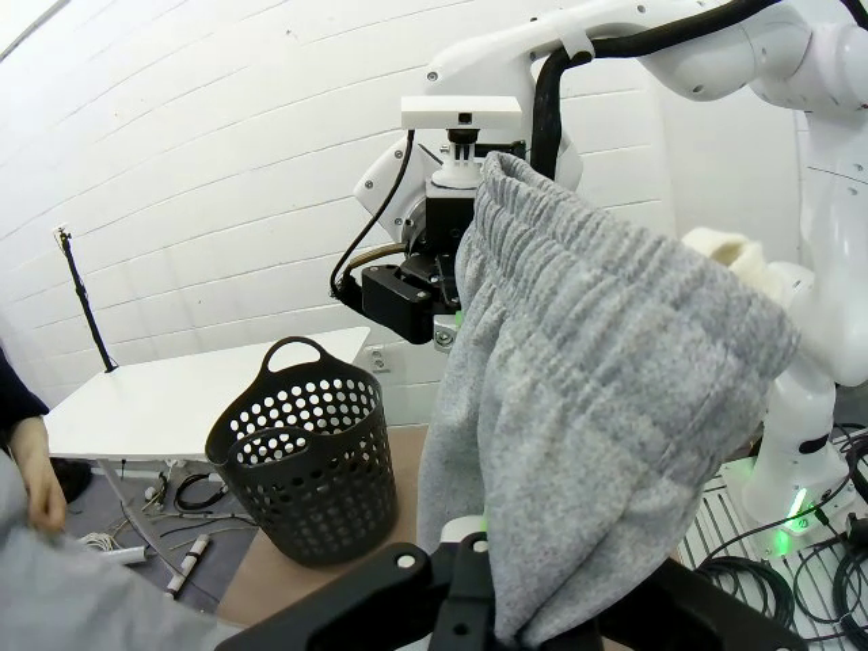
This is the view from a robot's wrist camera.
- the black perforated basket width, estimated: 281 mm.
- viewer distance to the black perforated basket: 512 mm.
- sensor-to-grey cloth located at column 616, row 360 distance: 78 mm.
